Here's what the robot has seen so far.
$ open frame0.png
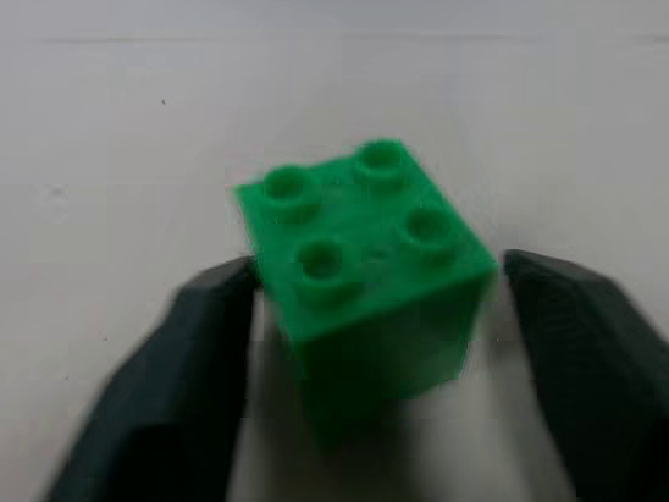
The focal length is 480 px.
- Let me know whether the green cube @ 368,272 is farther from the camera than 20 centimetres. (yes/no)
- No.
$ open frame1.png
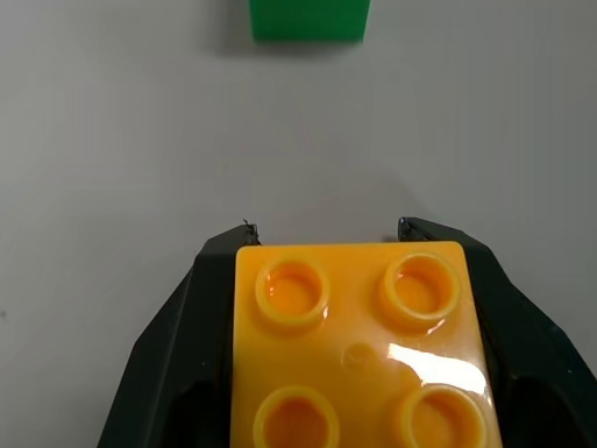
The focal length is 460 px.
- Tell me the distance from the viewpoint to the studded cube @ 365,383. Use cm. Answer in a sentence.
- From the viewpoint of this photo, the studded cube @ 365,383 is 6.1 centimetres away.
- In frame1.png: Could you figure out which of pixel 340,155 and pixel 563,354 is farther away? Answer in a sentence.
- Comparing how far pixel 340,155 and pixel 563,354 are from the camera, the farther is pixel 340,155.
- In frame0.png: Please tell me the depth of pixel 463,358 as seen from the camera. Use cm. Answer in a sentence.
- The z-distance from the camera to pixel 463,358 is 9.5 centimetres.
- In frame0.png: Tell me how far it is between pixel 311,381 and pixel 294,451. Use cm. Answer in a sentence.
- Pixel 294,451 lies at a distance from pixel 311,381 of about 2.0 centimetres.
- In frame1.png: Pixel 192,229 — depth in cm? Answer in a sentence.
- Along the camera's viewing axis, pixel 192,229 is 9.8 centimetres out.
